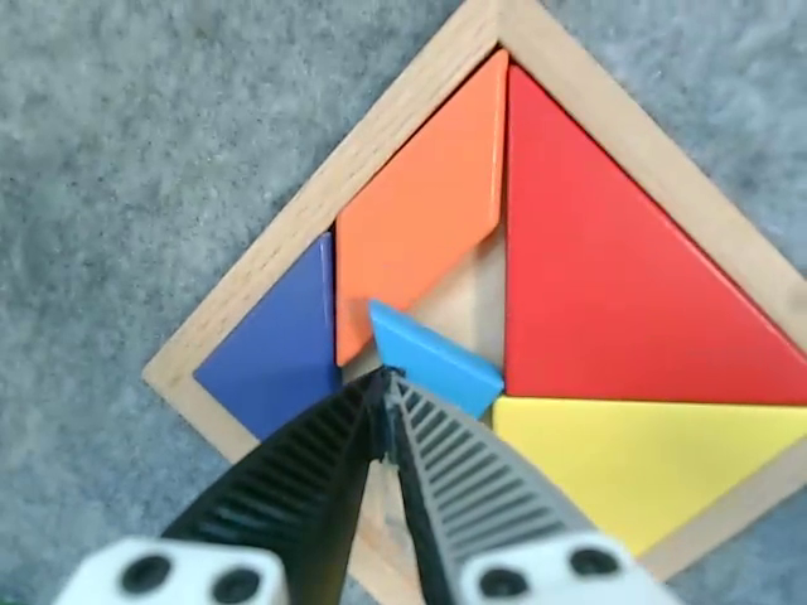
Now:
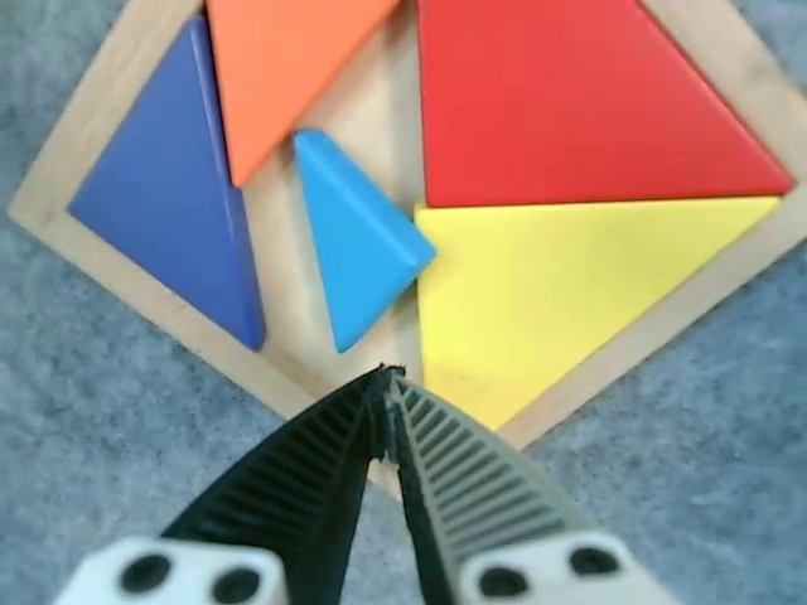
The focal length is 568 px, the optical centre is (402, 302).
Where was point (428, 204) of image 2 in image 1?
[506, 392]
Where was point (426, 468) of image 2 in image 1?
on the gripper
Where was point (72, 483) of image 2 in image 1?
out of view
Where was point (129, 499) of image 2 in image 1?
out of view
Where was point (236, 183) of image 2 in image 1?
[338, 363]
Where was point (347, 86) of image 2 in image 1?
[440, 288]
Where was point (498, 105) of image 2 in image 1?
[571, 315]
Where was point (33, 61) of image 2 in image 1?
[182, 253]
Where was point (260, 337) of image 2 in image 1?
hidden
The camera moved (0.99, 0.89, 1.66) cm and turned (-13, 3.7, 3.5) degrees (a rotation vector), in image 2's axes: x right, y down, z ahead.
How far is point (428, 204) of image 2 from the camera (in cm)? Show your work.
Same point in image 1: (506, 392)
Lens distortion: small
With the camera's turn undone = (506, 392) rotated by (13, -3.7, -3.5) degrees = (469, 257)
Shift in y = 257 - 204 = 53 px
Pixels from centre = 257 - 302 = -45 px
Depth = (focal length * move down - pixels from centre * move ahead) / shift = (568 * 0.89 - (-45) * 1.66) / 53 = (505.52 - (-74.7)) / 53 = 580.22 / 53 = 10.9 cm
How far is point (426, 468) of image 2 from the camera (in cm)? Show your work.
Same point in image 1: it moves with the camera, so can't triangulate
Depth by eye ~ 9.5 cm
